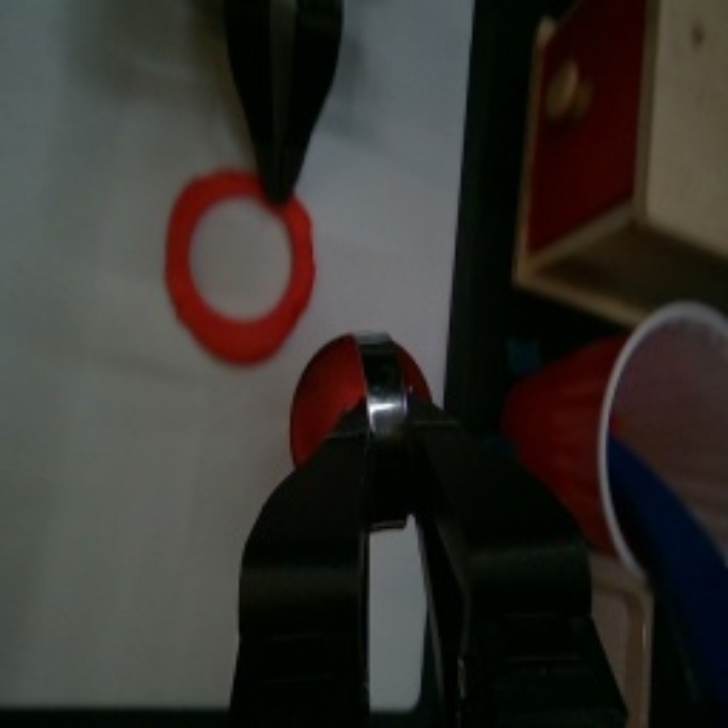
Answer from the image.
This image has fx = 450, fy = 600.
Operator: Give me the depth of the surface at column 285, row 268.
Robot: 0.254 m
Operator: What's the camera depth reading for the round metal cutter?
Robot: 0.119 m
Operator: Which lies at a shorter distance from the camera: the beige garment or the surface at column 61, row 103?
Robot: I can't see the beige garment here.
